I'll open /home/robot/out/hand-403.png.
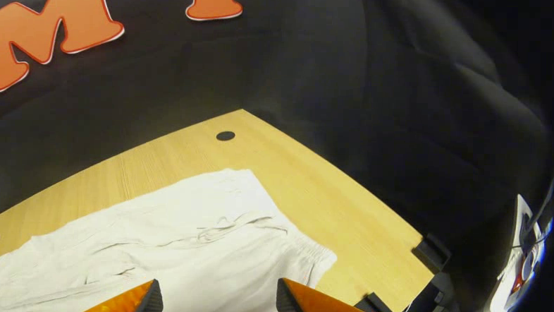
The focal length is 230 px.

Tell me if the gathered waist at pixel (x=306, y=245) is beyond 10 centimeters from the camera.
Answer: yes
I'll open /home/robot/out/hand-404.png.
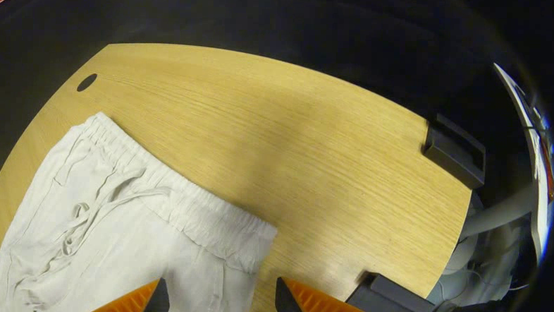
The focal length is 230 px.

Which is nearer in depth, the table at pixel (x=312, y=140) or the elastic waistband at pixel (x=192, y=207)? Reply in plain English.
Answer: The elastic waistband, by the look of it.
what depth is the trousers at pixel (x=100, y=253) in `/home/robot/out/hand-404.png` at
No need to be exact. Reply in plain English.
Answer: Looks like 14 centimeters.
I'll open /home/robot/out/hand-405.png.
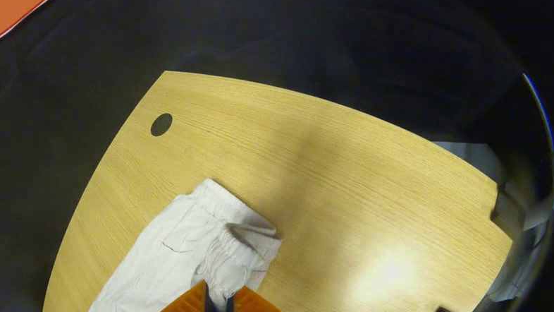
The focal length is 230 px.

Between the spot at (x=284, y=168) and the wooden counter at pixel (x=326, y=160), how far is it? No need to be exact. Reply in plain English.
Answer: Just about 6 centimeters.
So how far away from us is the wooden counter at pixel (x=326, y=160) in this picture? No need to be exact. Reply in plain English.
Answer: Close to 30 centimeters.
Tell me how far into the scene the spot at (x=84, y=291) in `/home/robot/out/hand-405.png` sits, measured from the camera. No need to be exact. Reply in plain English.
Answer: I'd say 25 centimeters.
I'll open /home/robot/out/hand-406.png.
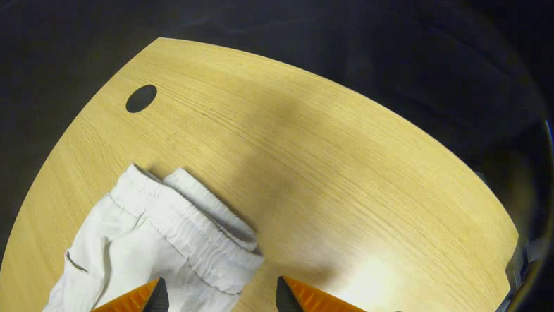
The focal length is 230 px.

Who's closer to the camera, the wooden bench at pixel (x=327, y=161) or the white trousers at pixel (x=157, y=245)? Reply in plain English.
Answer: The closer one is the white trousers.
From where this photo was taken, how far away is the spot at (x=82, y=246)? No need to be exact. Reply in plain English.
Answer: 16 centimeters from the camera.
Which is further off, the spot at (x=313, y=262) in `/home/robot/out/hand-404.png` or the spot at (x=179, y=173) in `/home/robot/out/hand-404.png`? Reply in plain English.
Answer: The spot at (x=179, y=173) in `/home/robot/out/hand-404.png` is further away.
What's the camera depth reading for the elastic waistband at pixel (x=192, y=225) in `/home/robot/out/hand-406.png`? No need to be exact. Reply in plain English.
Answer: Roughly 17 centimeters.
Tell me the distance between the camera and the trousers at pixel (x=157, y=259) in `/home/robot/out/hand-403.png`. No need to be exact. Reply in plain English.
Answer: Somewhere near 27 centimeters.
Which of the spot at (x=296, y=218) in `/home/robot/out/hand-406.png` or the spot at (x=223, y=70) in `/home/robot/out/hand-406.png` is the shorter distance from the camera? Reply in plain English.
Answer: That would be the spot at (x=296, y=218) in `/home/robot/out/hand-406.png`.
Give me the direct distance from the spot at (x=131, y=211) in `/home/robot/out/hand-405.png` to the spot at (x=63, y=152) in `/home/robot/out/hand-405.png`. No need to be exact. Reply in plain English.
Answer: I get 23 centimeters.
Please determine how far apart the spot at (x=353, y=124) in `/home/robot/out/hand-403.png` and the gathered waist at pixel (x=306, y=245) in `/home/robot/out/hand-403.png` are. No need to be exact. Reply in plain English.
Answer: They're about 71 centimeters apart.
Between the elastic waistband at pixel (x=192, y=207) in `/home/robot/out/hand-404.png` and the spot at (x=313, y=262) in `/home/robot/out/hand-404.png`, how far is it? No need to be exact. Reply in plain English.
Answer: About 11 centimeters, straight-line.
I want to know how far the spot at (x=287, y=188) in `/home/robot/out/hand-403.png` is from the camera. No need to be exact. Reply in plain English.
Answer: Close to 46 centimeters.
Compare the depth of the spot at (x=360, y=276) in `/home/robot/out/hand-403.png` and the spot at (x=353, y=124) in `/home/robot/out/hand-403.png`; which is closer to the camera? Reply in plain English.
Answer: The spot at (x=360, y=276) in `/home/robot/out/hand-403.png` is closer.
